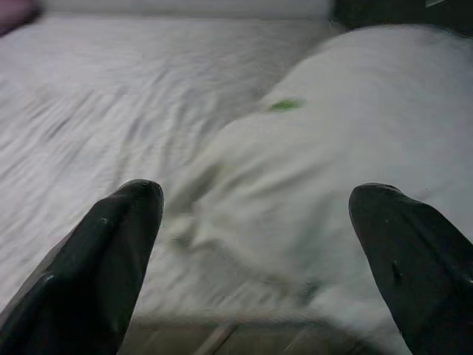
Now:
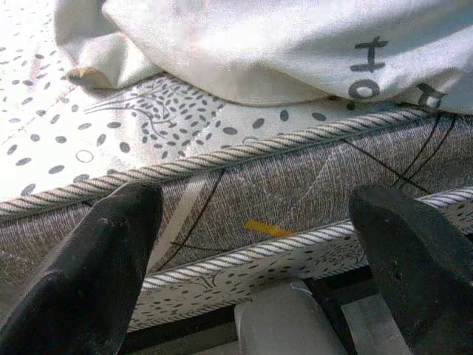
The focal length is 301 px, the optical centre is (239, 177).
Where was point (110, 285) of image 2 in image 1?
on the gripper
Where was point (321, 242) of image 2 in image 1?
out of view
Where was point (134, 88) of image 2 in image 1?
[199, 252]
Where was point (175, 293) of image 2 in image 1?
out of view
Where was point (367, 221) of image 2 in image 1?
on the gripper
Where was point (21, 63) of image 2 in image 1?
hidden
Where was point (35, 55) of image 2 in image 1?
hidden
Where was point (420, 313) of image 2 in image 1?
on the gripper
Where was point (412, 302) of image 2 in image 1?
on the gripper
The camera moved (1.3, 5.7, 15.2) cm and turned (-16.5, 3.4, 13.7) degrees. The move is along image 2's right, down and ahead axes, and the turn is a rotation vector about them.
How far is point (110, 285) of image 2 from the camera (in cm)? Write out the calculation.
Match in image 1: it moves with the camera, so can't triangulate
Depth by eye ≈ 6.5 cm
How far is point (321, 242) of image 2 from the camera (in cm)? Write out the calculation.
Match in image 1: out of view, so can't triangulate
Depth by eye ≈ 19.5 cm
